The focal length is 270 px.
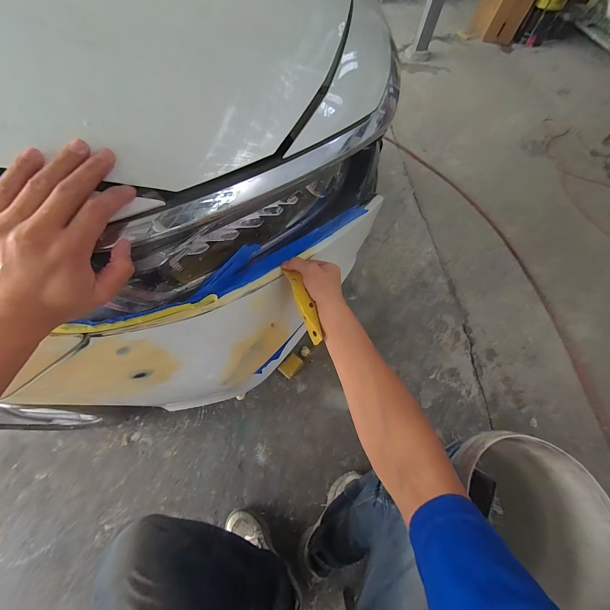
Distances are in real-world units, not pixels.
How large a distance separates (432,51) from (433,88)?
13.82 inches

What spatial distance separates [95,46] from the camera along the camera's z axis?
2.507 ft

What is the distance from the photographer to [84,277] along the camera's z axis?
229mm

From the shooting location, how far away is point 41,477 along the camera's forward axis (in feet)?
2.516

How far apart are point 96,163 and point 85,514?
947mm

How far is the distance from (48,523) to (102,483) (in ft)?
0.485

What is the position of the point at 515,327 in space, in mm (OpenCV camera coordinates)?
(851, 93, 1086)

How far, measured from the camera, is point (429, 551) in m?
0.238

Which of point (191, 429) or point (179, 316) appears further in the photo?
point (191, 429)

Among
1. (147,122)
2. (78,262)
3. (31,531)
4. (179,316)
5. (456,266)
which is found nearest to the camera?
(78,262)

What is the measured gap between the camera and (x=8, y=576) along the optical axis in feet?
2.190

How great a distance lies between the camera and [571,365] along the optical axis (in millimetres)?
1030

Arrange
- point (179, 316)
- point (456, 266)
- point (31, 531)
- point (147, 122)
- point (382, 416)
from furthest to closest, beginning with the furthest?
1. point (456, 266)
2. point (147, 122)
3. point (31, 531)
4. point (179, 316)
5. point (382, 416)

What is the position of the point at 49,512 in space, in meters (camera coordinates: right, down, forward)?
(-0.701, 0.568, 0.736)

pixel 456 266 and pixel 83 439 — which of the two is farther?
pixel 456 266

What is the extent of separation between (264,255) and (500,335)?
107.3cm

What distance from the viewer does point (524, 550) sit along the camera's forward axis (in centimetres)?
60.9

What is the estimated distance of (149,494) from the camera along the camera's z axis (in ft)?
2.494

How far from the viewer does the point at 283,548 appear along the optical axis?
0.735 meters

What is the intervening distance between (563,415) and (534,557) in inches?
22.11

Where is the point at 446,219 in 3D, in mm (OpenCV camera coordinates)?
(695, -418, 1316)

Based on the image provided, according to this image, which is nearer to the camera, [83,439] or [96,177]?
[96,177]

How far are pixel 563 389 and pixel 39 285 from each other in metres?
1.437
